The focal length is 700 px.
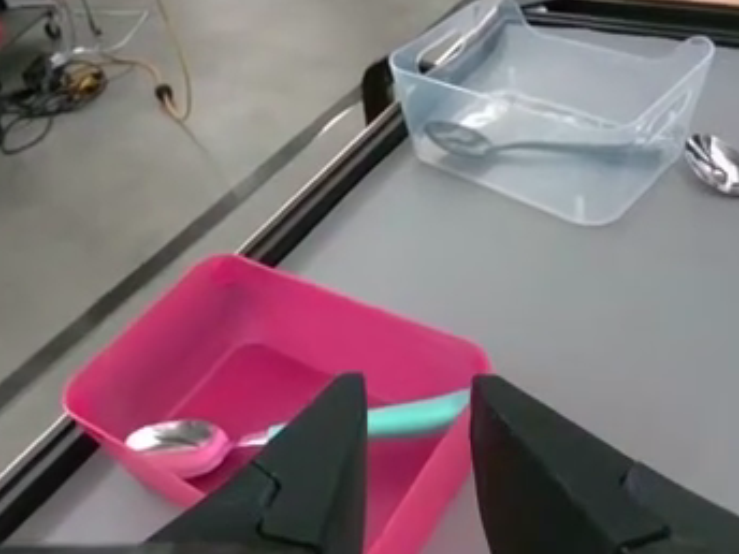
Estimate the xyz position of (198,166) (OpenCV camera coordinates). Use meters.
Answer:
(-0.559, -0.361, 2.263)

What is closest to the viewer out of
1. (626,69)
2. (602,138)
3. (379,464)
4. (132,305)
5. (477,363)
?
(477,363)

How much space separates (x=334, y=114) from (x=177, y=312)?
207.7 centimetres

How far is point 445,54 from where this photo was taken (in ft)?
1.875

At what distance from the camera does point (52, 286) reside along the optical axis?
1.911 metres

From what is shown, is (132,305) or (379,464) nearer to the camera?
(379,464)

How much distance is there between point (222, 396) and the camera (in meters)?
0.407

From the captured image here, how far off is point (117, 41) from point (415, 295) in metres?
3.107

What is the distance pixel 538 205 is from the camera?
492mm

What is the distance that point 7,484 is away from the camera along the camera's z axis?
0.366 m

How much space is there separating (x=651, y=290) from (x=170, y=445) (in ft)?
0.960

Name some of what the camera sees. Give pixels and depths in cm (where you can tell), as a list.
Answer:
- pink bin (284,404)
- teal-handled spoon (407,409): 33.7 cm

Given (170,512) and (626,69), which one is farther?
(626,69)

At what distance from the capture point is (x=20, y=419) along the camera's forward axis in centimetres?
157.4

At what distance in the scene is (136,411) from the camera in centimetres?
38.2

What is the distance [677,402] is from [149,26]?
10.809ft

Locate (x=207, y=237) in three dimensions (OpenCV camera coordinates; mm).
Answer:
(-465, -113, 1983)

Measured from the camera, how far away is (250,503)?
6.4cm
